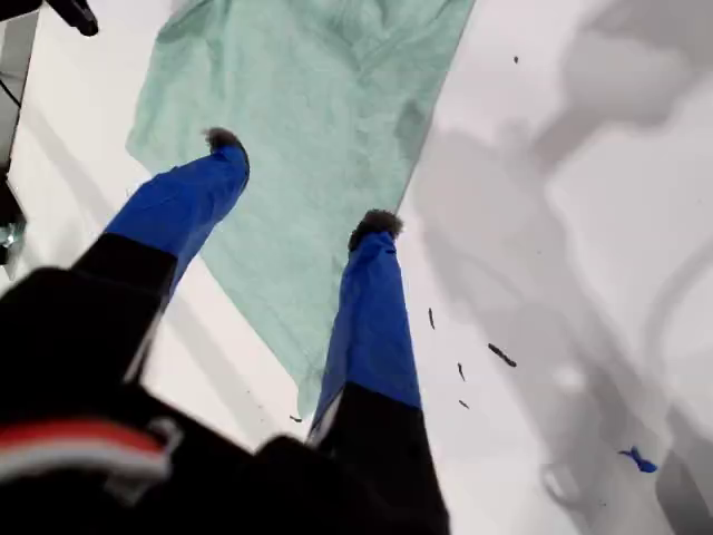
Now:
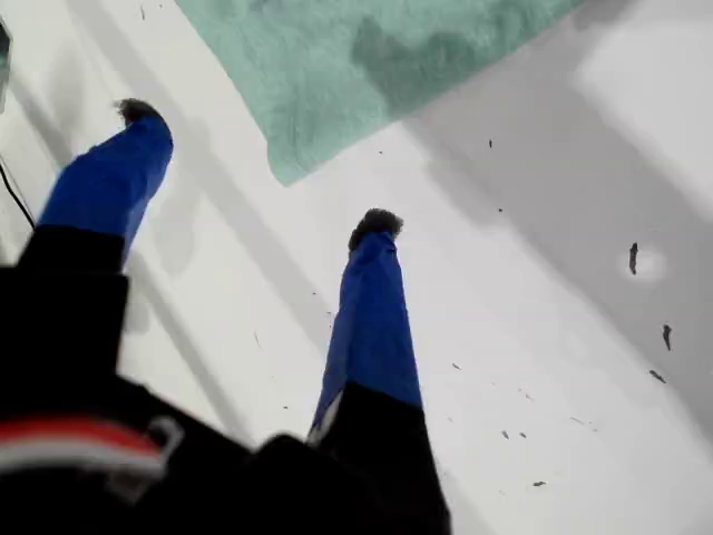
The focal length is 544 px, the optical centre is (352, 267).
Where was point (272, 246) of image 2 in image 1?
[208, 346]
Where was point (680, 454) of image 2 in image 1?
[489, 443]
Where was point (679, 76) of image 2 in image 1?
[424, 184]
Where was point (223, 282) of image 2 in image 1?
[171, 387]
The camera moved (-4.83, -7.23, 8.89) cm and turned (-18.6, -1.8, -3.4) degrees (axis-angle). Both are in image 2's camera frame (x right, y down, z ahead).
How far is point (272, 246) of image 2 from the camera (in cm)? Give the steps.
Match in image 1: (208, 346)
Lens distortion: small
With the camera's turn undone = (208, 346) rotated by (18.6, 1.8, 3.4) degrees = (226, 160)
Disparity in y = 160 - 246 = -86 px
Pixels from centre = 160 - 267 = -107 px
Depth = (focal length * move down - pixels from centre * move ahead) / disparity = (544 * (-7.23) - (-107) * 8.89) / (-86) = (-3933.12 - (-951.23)) / (-86) = -2981.89 / (-86) = 34.7 cm
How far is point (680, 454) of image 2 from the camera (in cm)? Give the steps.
Match in image 1: (489, 443)
Lens distortion: small
With the camera's turn undone = (489, 443) rotated by (18.6, 1.8, 3.4) degrees = (495, 269)
Disparity in x = 495 - 680 = -185 px
Pixels from centre = 495 - 352 = 143 px
Depth = (focal length * move right - pixels from centre * move ahead) / disparity = (544 * (-4.83) - 143 * 8.89) / (-185) = (-2627.52 - 1271.27) / (-185) = -3898.79 / (-185) = 21.1 cm
